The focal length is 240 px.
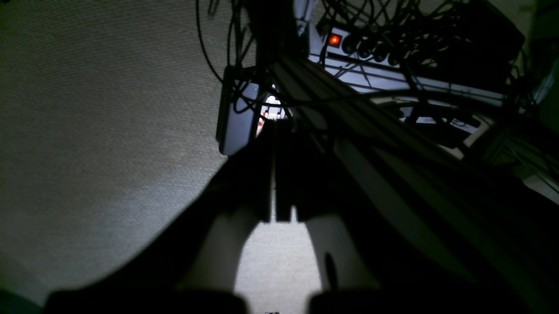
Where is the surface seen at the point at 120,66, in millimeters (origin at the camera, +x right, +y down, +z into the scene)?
(-367, -209, 529)

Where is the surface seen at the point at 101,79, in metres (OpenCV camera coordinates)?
(-0.415, -0.182, 0.535)

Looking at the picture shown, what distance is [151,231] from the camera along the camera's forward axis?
0.782 m

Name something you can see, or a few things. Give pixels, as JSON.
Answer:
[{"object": "power strip", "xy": [363, 47]}]

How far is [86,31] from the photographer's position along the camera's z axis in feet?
1.589

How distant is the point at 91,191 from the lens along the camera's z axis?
67.1cm

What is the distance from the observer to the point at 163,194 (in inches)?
28.23

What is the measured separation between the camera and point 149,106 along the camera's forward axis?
0.581 metres

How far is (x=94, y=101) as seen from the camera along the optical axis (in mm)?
556

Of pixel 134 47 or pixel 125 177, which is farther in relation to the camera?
pixel 125 177

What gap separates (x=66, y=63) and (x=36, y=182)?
360mm

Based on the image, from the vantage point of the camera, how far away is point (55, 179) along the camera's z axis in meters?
0.634

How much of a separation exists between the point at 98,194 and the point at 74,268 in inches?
14.59

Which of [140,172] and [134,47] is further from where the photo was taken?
[140,172]

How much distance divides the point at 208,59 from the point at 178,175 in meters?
0.342

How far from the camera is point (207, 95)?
593mm

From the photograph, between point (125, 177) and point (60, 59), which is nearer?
point (60, 59)

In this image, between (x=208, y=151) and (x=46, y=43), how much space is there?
0.403 metres
